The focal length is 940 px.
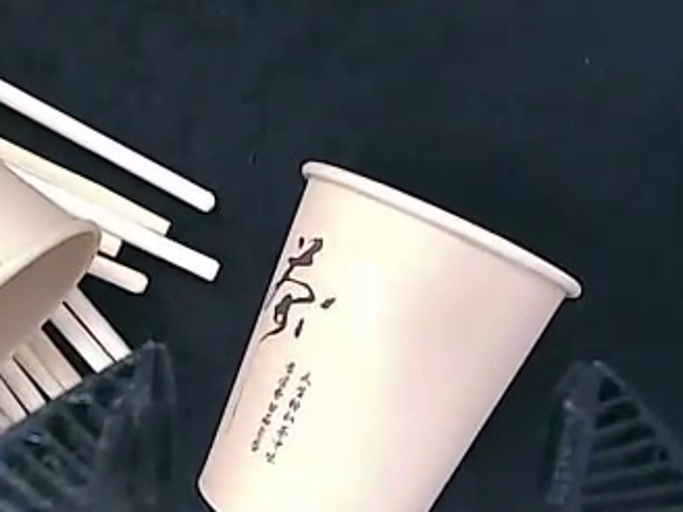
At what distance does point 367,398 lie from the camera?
0.214m

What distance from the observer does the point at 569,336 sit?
0.917 feet

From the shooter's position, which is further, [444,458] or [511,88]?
[511,88]

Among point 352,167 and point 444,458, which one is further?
point 352,167

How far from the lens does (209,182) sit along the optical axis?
268 mm

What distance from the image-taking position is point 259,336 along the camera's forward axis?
234mm

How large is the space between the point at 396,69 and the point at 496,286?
0.294 ft

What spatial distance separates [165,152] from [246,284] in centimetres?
4.4

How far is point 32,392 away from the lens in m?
0.256

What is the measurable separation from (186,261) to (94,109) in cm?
5.1

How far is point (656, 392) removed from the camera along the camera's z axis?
11.13 inches

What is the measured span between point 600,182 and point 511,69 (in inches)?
1.62

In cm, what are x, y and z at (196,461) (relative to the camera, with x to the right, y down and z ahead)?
(-4.1, 5.8, 26.5)

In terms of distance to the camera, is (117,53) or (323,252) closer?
(323,252)

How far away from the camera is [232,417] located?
0.234 meters

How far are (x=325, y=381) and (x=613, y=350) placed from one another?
0.103 m

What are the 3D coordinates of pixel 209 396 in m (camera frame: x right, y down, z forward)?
(-0.037, 0.040, 0.266)

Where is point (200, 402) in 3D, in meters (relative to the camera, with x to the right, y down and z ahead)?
(-0.040, 0.042, 0.265)

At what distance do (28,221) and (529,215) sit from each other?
0.475 ft

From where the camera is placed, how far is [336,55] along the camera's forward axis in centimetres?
27.3

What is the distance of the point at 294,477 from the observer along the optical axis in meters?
0.219
